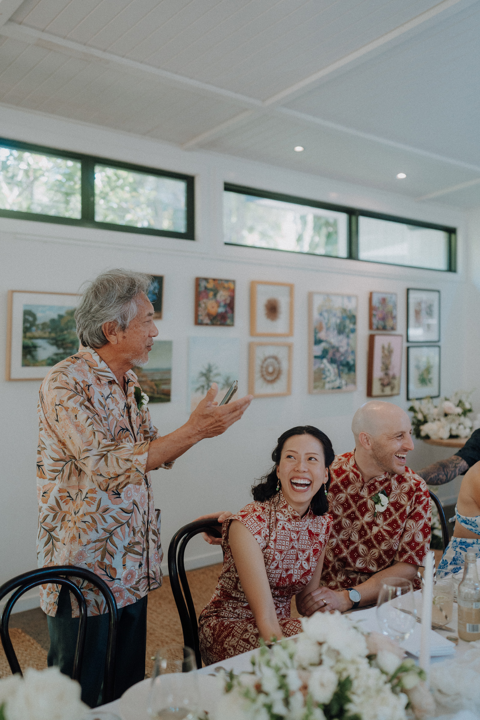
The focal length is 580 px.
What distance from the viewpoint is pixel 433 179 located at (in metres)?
5.04

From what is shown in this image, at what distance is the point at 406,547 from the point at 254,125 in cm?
277

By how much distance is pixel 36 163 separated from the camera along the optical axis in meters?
3.62

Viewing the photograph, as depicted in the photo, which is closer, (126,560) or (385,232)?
(126,560)

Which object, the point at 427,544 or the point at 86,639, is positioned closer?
the point at 86,639

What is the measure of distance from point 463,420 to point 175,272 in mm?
3065

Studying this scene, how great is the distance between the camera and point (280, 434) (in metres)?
4.84

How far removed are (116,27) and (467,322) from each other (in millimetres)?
5056

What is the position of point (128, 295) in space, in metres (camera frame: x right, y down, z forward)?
(-0.39, -0.23, 2.05)

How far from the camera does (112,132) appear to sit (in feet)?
12.6

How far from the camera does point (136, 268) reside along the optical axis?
4.00 meters

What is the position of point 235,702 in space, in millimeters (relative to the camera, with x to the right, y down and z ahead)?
(-7, 528, 890)

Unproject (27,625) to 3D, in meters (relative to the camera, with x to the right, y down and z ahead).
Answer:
(-1.25, 1.56, 3.39)

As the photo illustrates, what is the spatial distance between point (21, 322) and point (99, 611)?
7.03 ft

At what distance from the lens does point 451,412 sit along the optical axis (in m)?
5.42

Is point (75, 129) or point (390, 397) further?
point (390, 397)

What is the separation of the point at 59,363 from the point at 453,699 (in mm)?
1430

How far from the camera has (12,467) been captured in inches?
139

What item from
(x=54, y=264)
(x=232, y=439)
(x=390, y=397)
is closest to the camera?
(x=54, y=264)

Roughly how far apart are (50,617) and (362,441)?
52.5 inches

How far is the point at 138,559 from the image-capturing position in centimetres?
195

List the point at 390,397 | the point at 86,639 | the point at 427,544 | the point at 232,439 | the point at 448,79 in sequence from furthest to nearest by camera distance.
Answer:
1. the point at 390,397
2. the point at 232,439
3. the point at 448,79
4. the point at 427,544
5. the point at 86,639

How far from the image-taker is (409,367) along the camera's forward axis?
579cm
